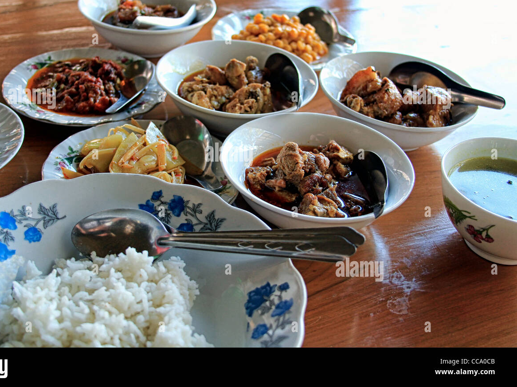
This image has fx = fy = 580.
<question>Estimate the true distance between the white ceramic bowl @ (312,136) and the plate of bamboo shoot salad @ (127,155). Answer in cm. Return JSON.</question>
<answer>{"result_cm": 15.6}</answer>
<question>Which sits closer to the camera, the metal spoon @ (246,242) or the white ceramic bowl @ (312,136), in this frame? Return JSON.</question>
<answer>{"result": "metal spoon"}</answer>
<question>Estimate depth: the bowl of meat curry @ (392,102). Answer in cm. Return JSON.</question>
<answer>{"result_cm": 52.0}</answer>
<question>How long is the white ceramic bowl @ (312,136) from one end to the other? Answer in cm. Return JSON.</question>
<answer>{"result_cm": 15.6}</answer>
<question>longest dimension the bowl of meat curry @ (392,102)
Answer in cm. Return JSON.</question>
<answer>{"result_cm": 13.7}</answer>
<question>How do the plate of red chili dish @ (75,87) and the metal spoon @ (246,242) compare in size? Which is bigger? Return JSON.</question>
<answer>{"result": "metal spoon"}</answer>
